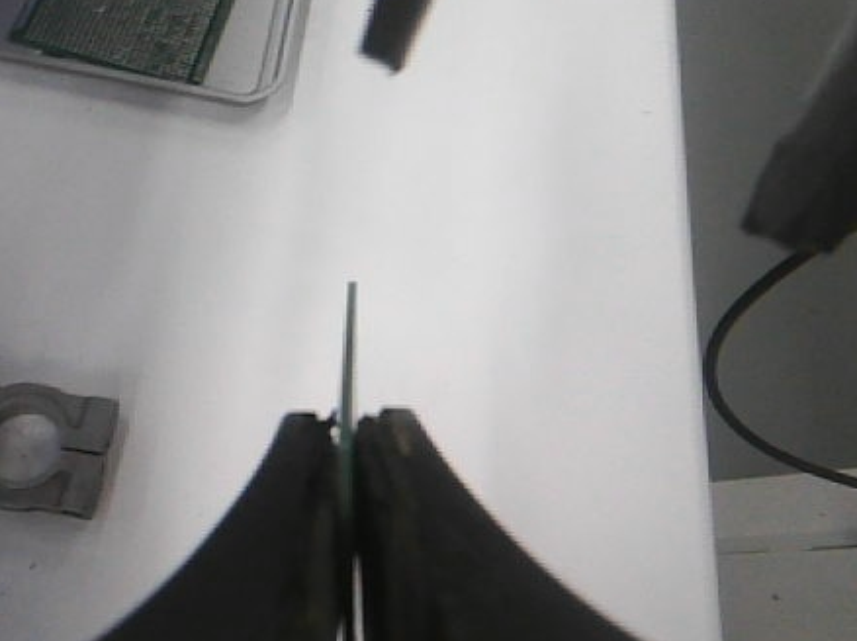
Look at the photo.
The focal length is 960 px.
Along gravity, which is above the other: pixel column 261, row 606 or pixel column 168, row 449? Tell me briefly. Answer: Pixel column 261, row 606 is higher.
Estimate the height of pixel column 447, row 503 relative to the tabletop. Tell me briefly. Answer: Its height is 23.3 cm.
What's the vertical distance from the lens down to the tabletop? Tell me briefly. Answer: The camera is at 32.8 cm.
